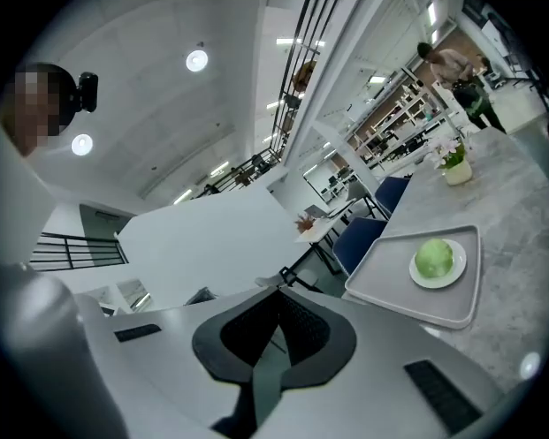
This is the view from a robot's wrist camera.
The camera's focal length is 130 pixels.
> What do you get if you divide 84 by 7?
Dividing 84 by 7 gives 12.
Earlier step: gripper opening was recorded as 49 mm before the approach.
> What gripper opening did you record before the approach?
49 mm
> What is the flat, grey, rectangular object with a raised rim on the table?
It is a tray.
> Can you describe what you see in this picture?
My gripper is in front of a table in a bright, high-ceilinged room, with people and furniture visible in the background.
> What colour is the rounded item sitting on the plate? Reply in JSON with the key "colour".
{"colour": "green"}
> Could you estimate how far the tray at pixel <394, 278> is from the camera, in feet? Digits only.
0.9
